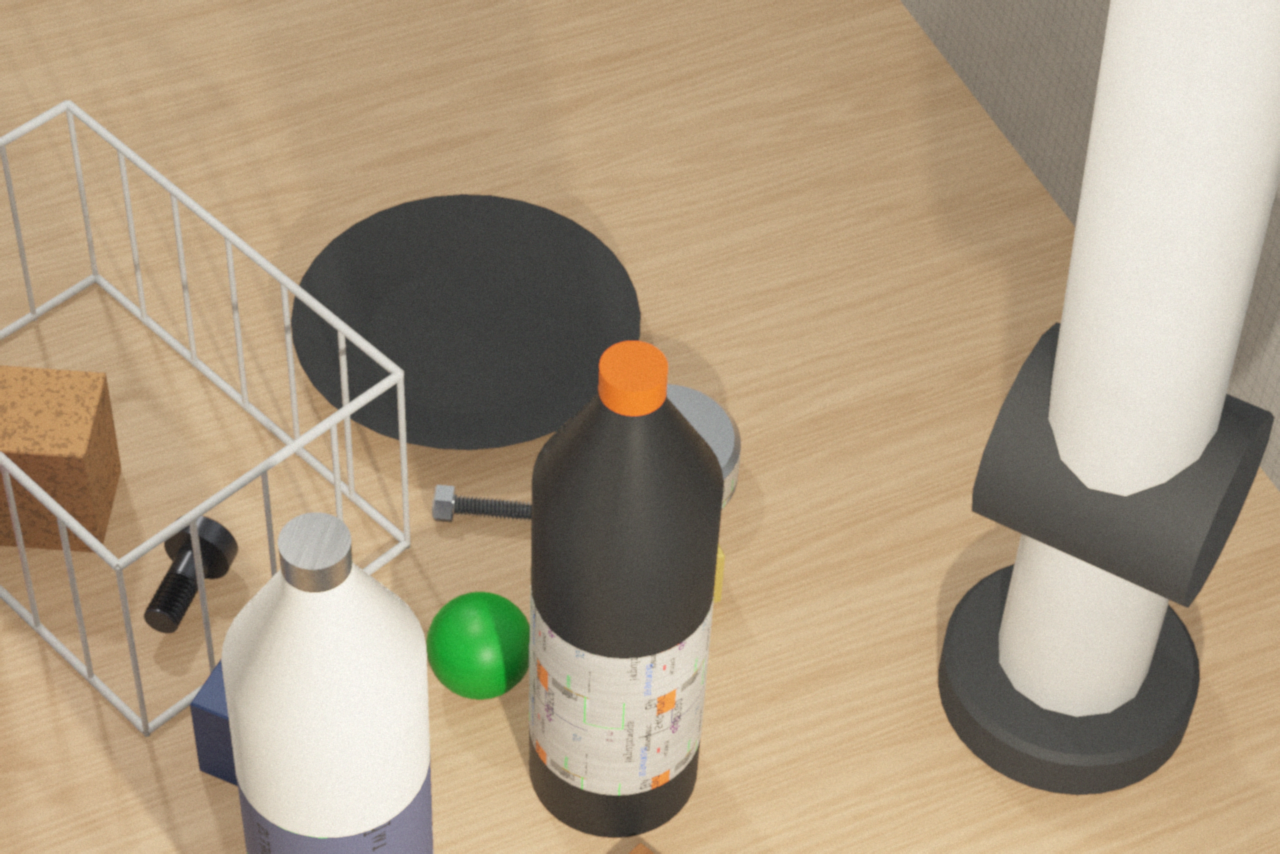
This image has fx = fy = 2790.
Find the depth of the bolt seen at (183, 571). (Unit: m) Reply in plain English.

It's 1.49 meters away.

Camera distance of the plate seen at (466, 318) (m)? Reply in plain English.

Roughly 1.65 meters.

Find the distance between the ball seen at (479, 645) and the camera. (Unit: m) Reply in plain English.

The camera is 1.43 meters from the ball seen at (479, 645).

What's the z-distance of the spot at pixel (122, 493) from the camera (m)? Reply in plain English.

1.56 meters.

depth from camera for the spot at pixel (369, 567)
(Unit: m) Reply in plain English.

It's roughly 1.52 meters from the lens.

